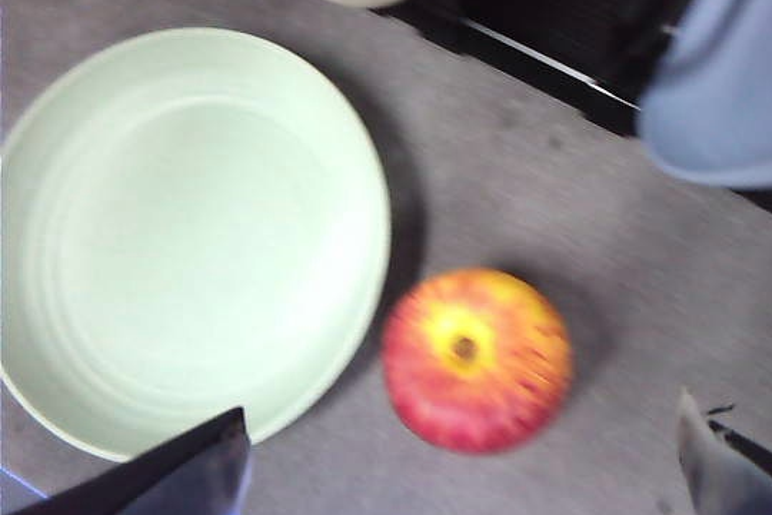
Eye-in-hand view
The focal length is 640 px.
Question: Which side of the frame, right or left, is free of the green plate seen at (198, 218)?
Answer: Right

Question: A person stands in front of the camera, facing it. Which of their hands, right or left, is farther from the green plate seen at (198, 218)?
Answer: Left

